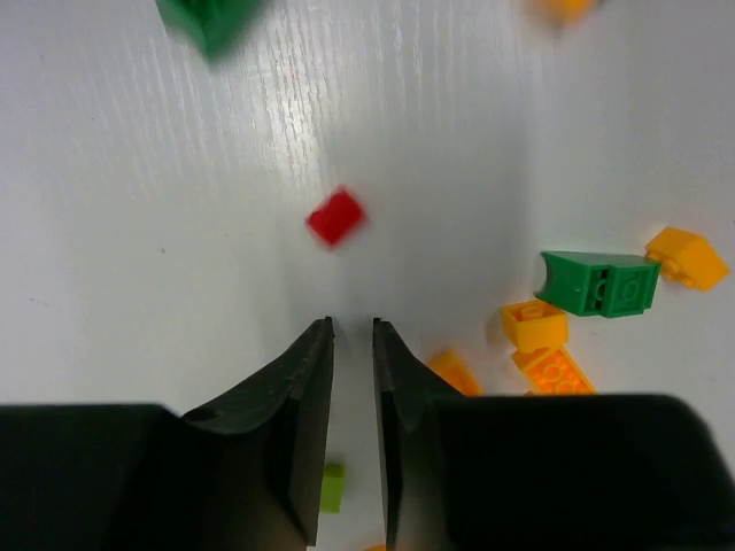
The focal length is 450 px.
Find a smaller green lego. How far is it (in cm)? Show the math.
Position in the image: (333, 481)
Endpoints: (330, 511), (335, 464)
Size in pixels = √((335 - 330)² + (511 - 464)²) = 47 px
Real size ≈ 1.8 cm
Depth = focal length · real size / size in pixels = 450 · 1.8 / 47 = 17.2 cm
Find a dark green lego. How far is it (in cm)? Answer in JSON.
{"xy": [213, 23], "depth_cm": 12.5}
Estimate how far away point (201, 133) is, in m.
0.133
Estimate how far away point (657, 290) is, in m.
0.150
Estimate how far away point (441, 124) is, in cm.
13.4
